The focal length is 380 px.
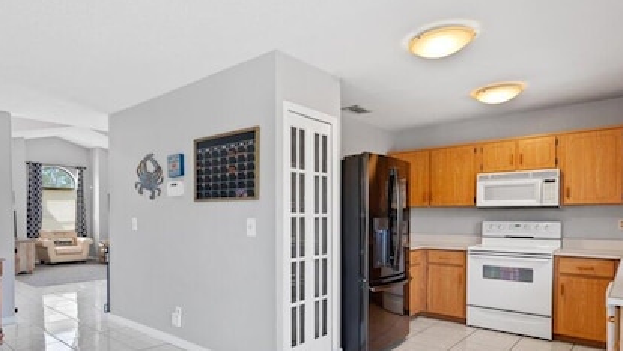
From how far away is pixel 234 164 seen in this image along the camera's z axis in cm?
306

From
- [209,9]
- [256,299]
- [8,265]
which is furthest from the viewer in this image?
[8,265]

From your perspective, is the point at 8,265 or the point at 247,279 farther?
the point at 8,265

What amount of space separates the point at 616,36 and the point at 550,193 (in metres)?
1.83

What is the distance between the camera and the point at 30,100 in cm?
371

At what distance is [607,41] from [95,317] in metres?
5.52

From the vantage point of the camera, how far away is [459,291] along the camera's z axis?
4607mm

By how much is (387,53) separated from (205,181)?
5.83ft

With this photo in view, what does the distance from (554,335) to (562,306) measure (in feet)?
0.98

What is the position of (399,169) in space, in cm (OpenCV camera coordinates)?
(82, -4, 393)

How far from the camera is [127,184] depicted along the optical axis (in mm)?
4072

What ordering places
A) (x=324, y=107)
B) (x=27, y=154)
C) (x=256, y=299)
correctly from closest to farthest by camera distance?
(x=256, y=299) → (x=324, y=107) → (x=27, y=154)

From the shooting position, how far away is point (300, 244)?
300 centimetres

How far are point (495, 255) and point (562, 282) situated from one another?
2.00 feet

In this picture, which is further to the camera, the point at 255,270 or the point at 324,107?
the point at 324,107

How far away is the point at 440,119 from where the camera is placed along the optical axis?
5.30m

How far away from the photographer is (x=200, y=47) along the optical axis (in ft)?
9.11

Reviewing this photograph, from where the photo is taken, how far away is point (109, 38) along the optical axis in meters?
2.56

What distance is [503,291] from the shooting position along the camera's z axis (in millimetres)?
4300

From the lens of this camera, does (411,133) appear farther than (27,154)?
No

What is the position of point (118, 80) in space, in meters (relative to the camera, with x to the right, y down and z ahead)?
(-1.75, -0.85, 3.32)

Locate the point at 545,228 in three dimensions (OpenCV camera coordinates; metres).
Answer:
(2.57, 0.62, 4.66)

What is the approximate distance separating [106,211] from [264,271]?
8.83 metres
